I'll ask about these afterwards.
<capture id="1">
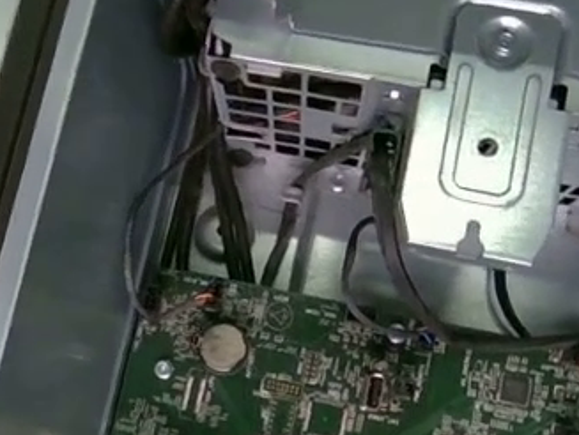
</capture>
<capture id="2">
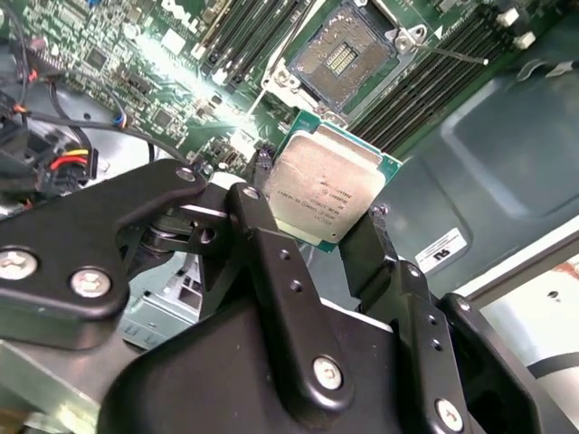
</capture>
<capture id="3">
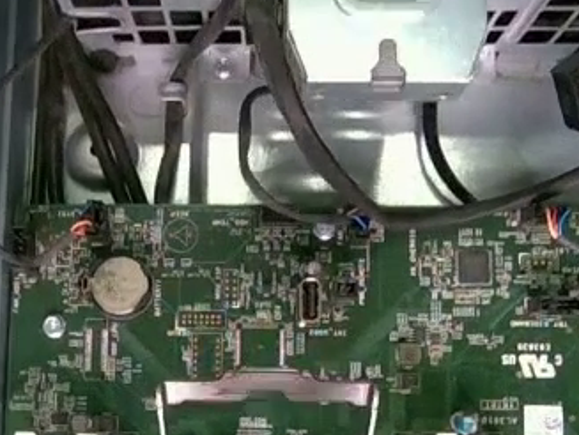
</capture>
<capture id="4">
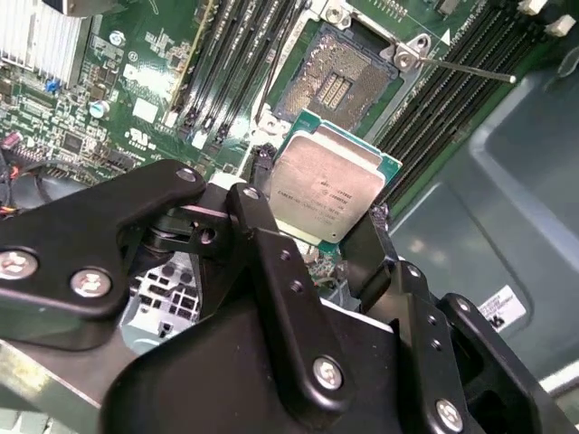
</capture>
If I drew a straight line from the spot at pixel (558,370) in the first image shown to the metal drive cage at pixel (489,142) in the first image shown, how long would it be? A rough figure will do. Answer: 12 cm
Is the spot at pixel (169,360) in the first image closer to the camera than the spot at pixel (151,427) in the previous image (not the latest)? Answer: No
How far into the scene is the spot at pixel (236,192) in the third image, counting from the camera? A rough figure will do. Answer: 27 cm
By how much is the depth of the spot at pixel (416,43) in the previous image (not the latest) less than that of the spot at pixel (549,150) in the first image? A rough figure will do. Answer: 4 cm
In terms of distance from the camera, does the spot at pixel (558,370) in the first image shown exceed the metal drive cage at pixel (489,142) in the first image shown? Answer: Yes
